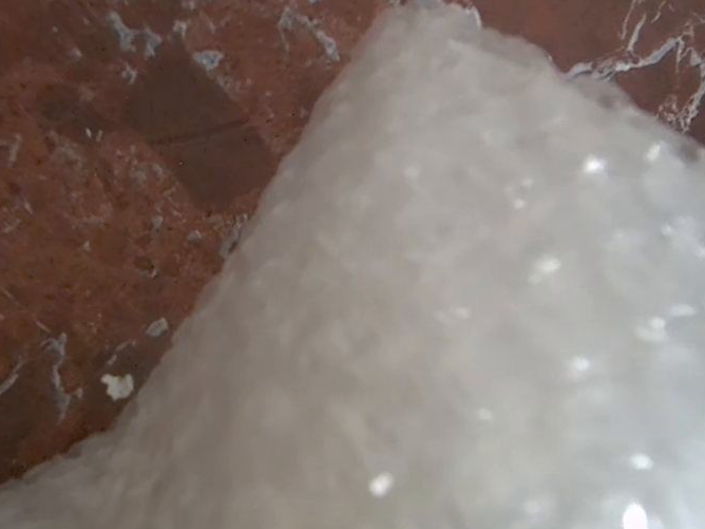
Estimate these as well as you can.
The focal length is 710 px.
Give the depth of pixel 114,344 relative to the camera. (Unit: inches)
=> Roughly 4.9in from the viewpoint.
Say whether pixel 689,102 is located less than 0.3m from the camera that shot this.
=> yes
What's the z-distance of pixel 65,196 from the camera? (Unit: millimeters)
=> Depth: 118mm.
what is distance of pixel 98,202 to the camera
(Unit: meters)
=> Roughly 0.122m from the viewpoint.
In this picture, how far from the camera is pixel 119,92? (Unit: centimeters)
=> 12.4cm from the camera.
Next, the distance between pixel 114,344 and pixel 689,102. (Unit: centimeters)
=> It's about 19.9cm.
